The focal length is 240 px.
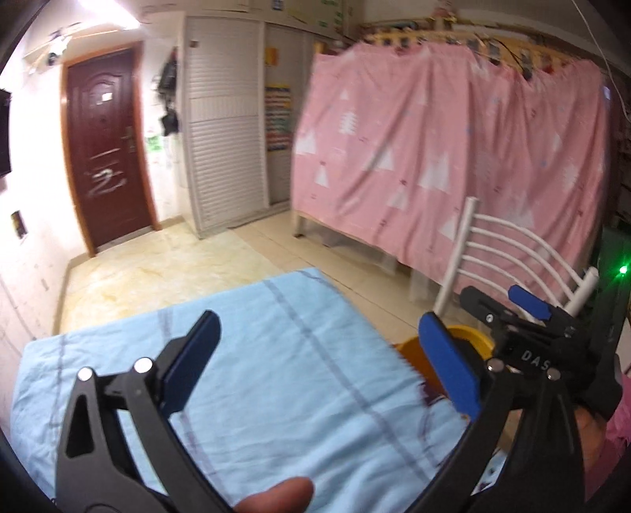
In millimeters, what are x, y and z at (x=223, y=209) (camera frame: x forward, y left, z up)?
(2076, 874, 364)

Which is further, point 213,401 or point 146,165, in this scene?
point 146,165

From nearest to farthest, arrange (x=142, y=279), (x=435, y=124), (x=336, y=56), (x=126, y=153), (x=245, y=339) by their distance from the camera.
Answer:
(x=245, y=339), (x=435, y=124), (x=336, y=56), (x=142, y=279), (x=126, y=153)

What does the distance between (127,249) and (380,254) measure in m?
2.286

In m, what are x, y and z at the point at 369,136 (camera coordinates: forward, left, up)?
(1.350, -0.306, 0.688)

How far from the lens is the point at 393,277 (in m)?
1.602

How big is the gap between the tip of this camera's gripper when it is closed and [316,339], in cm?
15.5

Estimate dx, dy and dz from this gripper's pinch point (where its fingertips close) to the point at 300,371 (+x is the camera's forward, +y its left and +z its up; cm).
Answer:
(10.1, 1.9, -9.2)

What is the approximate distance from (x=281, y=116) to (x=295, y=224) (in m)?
1.120

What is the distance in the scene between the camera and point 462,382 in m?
0.066

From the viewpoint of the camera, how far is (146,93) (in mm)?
1499

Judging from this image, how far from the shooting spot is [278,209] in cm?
249.5

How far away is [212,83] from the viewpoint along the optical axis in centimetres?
148.5

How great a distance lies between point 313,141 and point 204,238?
126.8 centimetres

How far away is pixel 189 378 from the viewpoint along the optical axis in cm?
7.3

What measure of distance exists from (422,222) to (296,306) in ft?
3.651

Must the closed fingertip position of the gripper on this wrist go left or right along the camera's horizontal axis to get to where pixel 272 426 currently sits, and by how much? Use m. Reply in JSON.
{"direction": "left", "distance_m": 0.042}

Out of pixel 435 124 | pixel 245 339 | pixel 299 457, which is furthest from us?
pixel 435 124

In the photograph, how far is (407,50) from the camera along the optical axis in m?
1.007

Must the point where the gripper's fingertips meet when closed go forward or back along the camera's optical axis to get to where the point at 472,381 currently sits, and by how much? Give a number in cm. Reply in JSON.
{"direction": "back", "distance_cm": 7.1}

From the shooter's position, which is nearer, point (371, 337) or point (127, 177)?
point (371, 337)

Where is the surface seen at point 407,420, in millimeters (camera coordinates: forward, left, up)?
(174, -82, -159)

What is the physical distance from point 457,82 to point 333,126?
864 millimetres

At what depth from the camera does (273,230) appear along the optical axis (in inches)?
85.43

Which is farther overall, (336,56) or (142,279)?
(142,279)

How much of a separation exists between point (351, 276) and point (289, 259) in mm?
476

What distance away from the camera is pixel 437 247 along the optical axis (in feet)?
3.892
